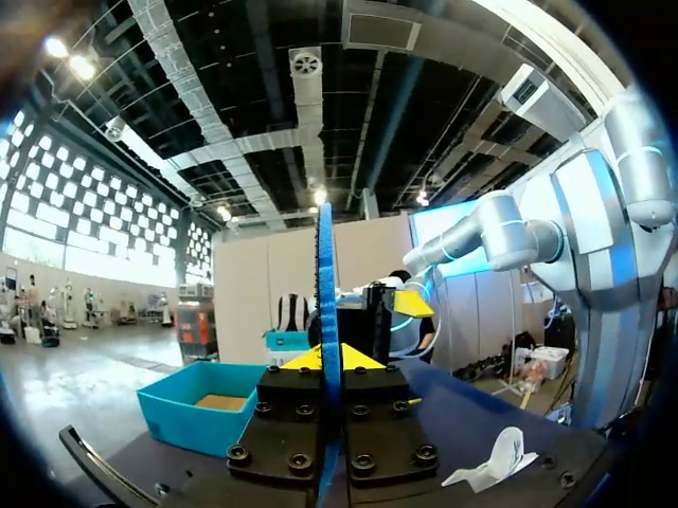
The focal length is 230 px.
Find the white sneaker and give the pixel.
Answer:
(498, 466)

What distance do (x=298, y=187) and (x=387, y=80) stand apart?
13.927 ft

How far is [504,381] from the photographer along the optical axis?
1.561m

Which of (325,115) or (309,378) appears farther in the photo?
(325,115)

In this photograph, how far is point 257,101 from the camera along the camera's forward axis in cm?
379.7

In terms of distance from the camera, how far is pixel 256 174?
5.716 metres

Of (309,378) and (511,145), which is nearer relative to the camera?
(309,378)

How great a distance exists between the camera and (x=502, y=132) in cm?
390.5

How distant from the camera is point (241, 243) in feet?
8.327

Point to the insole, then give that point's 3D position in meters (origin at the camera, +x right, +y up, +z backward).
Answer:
(326,307), at (-0.004, -0.021, -0.095)

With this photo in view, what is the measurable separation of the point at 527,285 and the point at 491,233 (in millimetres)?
2893

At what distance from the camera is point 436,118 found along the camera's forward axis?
4.179m

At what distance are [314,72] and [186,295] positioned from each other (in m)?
4.790

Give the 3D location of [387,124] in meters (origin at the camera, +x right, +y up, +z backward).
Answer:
(1.193, 3.220, -4.541)

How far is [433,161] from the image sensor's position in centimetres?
576.3

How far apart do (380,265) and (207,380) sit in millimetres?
1937

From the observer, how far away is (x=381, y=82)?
3.481 m

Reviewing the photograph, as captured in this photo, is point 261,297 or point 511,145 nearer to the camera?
point 261,297

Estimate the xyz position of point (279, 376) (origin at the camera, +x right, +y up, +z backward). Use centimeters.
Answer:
(-2.4, -4.8, -8.2)
